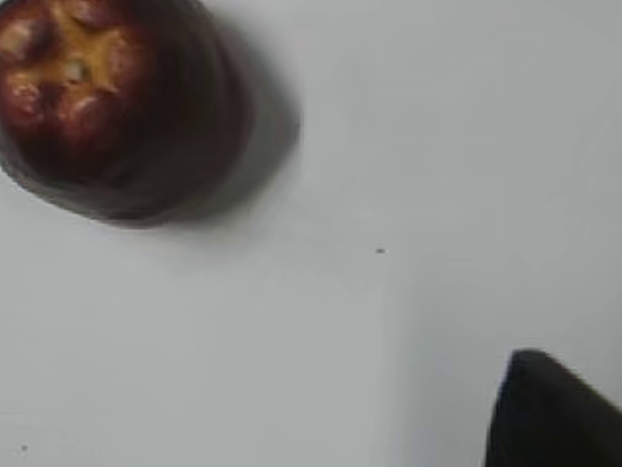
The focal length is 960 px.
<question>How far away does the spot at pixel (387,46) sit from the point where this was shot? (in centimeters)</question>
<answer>roughly 29.9cm</answer>
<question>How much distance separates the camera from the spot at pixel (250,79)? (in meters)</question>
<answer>roughly 0.305m</answer>
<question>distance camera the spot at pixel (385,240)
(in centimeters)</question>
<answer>roughly 30.1cm</answer>
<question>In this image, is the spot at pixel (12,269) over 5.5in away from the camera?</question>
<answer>yes</answer>
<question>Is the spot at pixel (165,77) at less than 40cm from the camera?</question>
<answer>yes</answer>
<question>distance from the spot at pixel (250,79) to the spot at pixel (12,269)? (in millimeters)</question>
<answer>roughly 102mm</answer>
